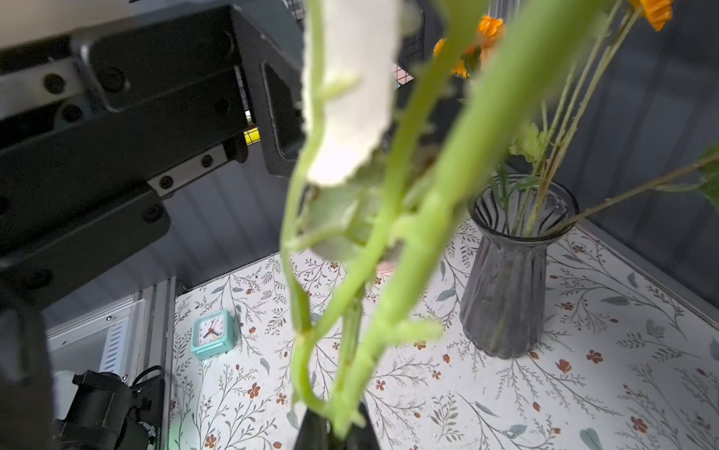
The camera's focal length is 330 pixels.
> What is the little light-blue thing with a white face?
It looks like a small square clock.
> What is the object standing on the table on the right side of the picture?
It is a grey, ribbed glass vase with flowers in it.
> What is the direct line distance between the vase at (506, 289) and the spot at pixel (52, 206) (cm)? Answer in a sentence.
Taking depth into account, the vase at (506, 289) and the spot at pixel (52, 206) are 38.4 cm apart.
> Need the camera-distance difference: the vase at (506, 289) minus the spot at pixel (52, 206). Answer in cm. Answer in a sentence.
The difference in camera distance, the vase at (506, 289) minus the spot at pixel (52, 206), is 27.1 cm.
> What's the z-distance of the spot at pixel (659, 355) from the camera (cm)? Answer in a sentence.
From where the picture was taken, the spot at pixel (659, 355) is about 42.4 cm away.
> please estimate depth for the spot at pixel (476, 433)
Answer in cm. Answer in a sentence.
From where the picture was taken, the spot at pixel (476, 433) is about 39.3 cm away.
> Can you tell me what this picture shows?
A robot's gripper holds green plant stems close to the camera, above a table with a floral-patterned cover, a vase of flowers and a small turquoise clock, with black robot parts on the left.
